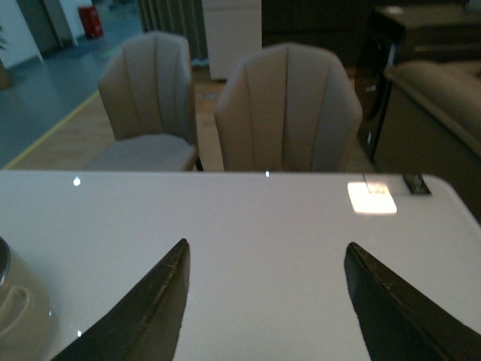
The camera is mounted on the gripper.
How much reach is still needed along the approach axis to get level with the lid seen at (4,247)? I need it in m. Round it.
0.22 metres
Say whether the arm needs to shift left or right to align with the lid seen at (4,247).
Left
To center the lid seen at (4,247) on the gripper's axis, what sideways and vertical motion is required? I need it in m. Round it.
0.33 metres left and 0.20 metres down
